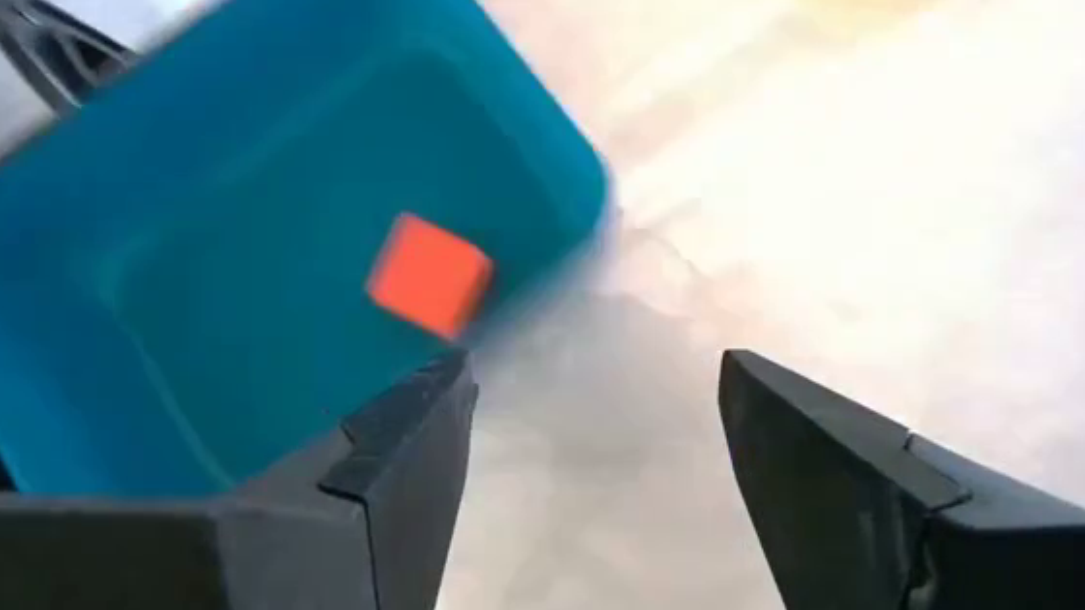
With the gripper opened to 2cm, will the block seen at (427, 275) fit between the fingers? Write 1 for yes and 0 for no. 0
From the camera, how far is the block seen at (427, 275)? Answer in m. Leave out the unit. 0.21
